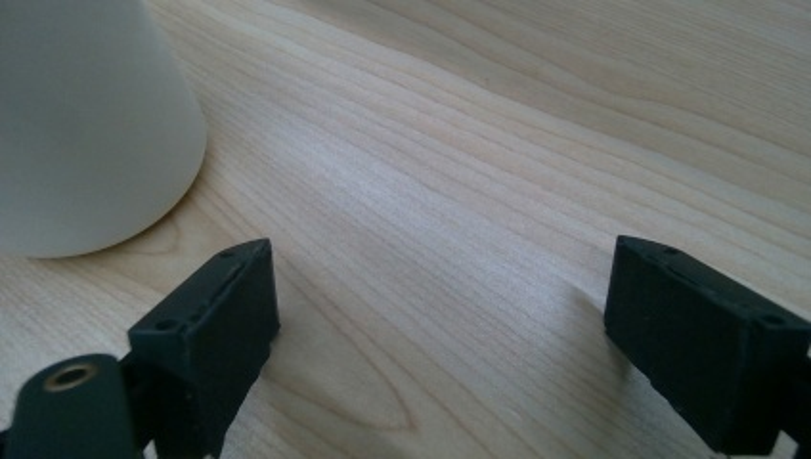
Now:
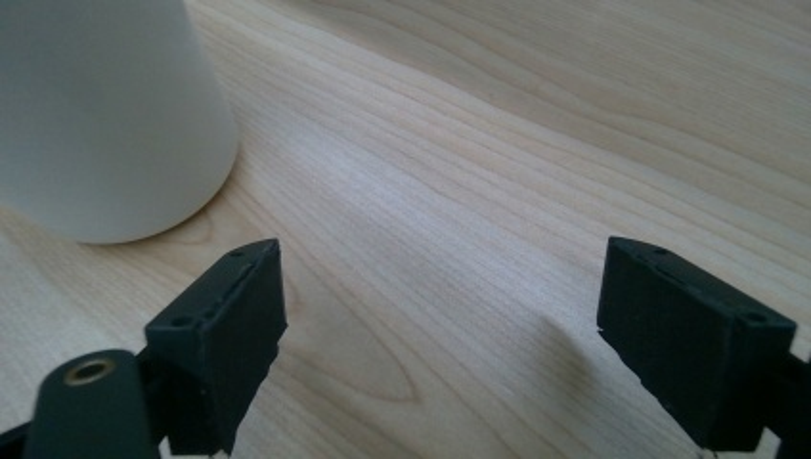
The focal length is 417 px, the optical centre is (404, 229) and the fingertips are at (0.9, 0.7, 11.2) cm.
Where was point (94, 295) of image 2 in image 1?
[44, 316]
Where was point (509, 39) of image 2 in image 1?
[505, 18]
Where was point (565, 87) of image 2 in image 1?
[568, 68]
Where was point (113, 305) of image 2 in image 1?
[66, 327]
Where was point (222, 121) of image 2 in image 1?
[188, 115]
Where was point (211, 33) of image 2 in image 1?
[179, 18]
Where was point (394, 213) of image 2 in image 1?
[383, 213]
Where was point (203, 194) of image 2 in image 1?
[171, 196]
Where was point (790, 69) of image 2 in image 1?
out of view
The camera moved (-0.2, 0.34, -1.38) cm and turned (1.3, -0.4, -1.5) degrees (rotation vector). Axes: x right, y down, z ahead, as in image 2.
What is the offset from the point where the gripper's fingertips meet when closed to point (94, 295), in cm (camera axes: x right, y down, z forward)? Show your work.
Same point in image 1: (44, 316)
Lens distortion: small
With the camera's turn undone = (44, 316) rotated by (-1.3, 0.4, 1.5) degrees = (45, 316)
Parallax in x = 45 - 94 = -49 px
Pixels from centre = 45 - 404 = -359 px
Depth = (focal length * move right - pixels from centre * move ahead) / parallax = (417 * (-0.2) - (-359) * (-1.38)) / (-49) = (-83.4 - 495.42) / (-49) = -578.82 / (-49) = 11.8 cm
Right of the camera = (x - centre x) * depth / focal length = (94 - 404) * 11.8 / 417 = -8.8 cm
Down from the camera = (y - centre y) * depth / focal length = (295 - 229) * 11.8 / 417 = 1.9 cm
From the fingertips = (right, down, depth) - fingertips = (-8.8, 1.9, 11.8) - (0.9, 0.7, 11.2) = (-9.7, 1.2, 0.6) cm
Between the fingers? no
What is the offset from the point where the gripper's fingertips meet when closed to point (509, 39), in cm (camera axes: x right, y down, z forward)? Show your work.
Same point in image 1: (505, 18)
Lens distortion: small
With the camera's turn undone = (505, 18) rotated by (-1.3, 0.4, 1.5) degrees = (512, 32)
Parallax in y = 32 - 39 = -7 px, too small to triangulate
Depth by eye: about 17.9 cm
Right of the camera = (x - centre x) * depth / focal length = (509 - 404) * 17.9 / 417 = 4.5 cm
Down from the camera = (y - centre y) * depth / focal length = (39 - 229) * 17.9 / 417 = -8.2 cm
From the fingertips = (right, down, depth) - fingertips = (4.5, -8.2, 17.9) - (0.9, 0.7, 11.2) = (3.6, -8.9, 6.7) cm
Between the fingers? no
